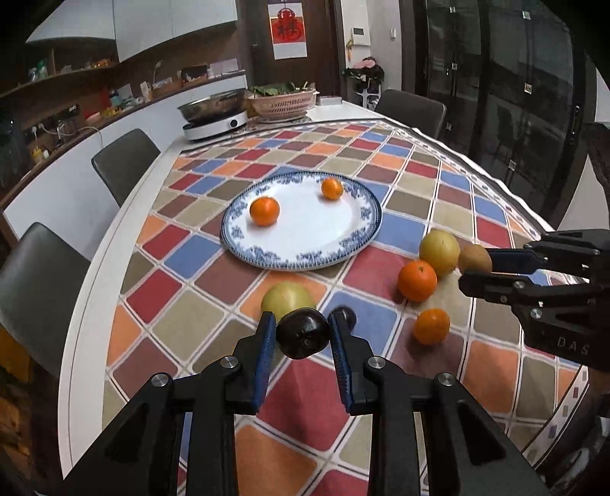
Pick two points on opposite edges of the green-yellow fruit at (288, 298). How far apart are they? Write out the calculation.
Physical size ~ 4.1 cm
Edges: (261, 308), (308, 291)
Size in pixels = sqrt((308 - 261)**2 + (308 - 291)**2) = 50 px
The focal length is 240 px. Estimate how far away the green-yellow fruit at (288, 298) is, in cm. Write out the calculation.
Distance from the camera = focal length * physical size / size in pixels = 240 * 4.1 / 50 = 19.7 cm
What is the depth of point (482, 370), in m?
0.152
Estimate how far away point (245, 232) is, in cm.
29.8
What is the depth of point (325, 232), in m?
0.292
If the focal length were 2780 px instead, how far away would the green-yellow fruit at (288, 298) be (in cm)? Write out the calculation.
Distance from the camera = focal length * physical size / size in pixels = 2780 * 4.1 / 50 = 228.0 cm
